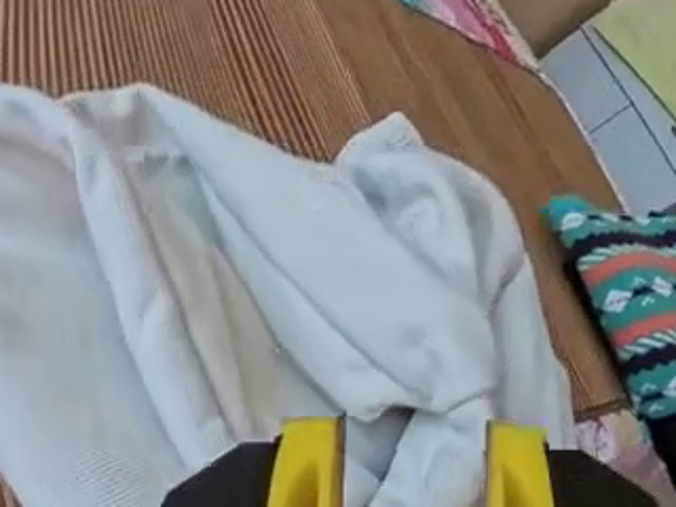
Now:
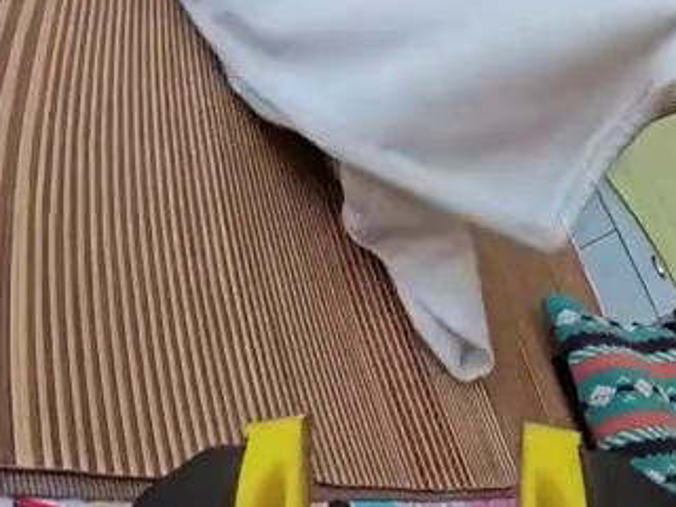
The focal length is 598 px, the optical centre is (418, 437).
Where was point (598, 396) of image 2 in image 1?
[613, 300]
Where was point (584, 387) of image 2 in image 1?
[597, 293]
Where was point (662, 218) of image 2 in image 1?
out of view
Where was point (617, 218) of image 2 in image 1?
[631, 92]
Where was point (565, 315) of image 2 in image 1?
[569, 219]
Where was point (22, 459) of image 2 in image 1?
out of view
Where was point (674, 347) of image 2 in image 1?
out of view
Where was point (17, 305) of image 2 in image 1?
out of view
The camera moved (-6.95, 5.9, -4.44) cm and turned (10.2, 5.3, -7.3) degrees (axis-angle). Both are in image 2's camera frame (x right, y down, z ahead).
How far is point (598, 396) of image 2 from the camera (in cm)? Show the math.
In image 1: (613, 300)
Lens distortion: too large to triangulate
Depth ≈ 96.8 cm
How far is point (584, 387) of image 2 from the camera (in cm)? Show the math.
In image 1: (597, 293)
Lens distortion: too large to triangulate
Depth ≈ 98.7 cm
